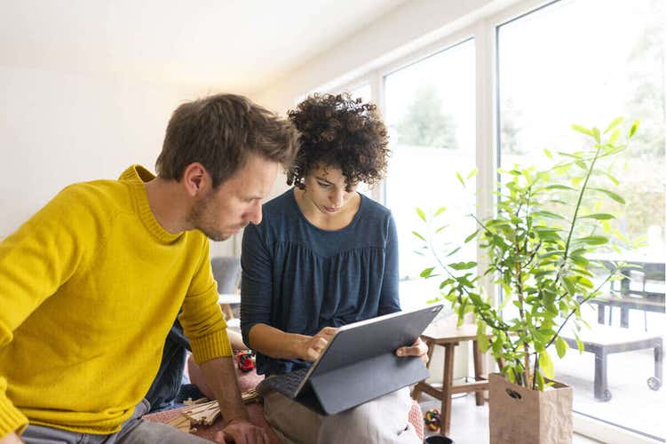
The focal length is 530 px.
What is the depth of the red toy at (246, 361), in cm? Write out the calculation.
Edges: (246, 350), (246, 373)
Actual span ≈ 8.2 cm
Span in the image = 373 − 350 = 23 px
Depth = focal length × actual span / span in the image = 530 × 8.2 / 23 = 189.0 cm
